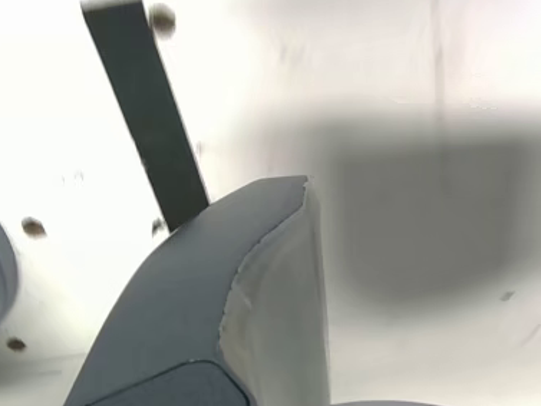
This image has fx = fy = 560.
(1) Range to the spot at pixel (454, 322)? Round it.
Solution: It's 25 centimeters away.
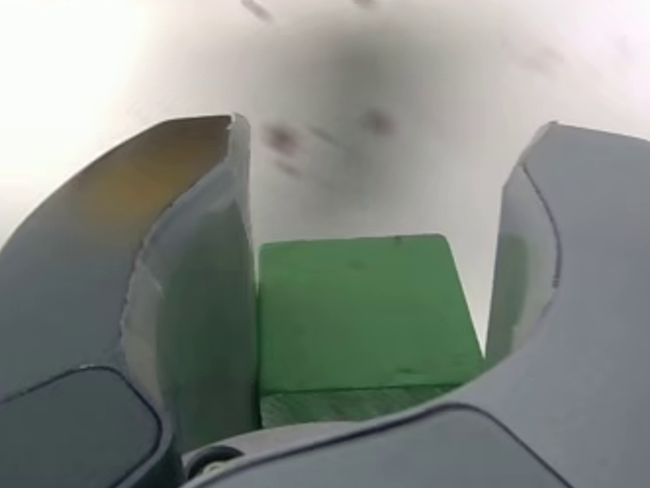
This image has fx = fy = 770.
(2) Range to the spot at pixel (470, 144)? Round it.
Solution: It's 33 centimeters away.
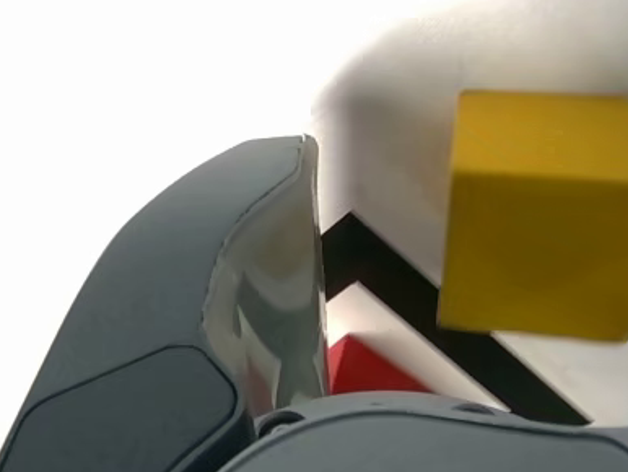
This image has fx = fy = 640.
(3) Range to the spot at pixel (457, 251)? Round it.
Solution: It's 13 centimeters away.
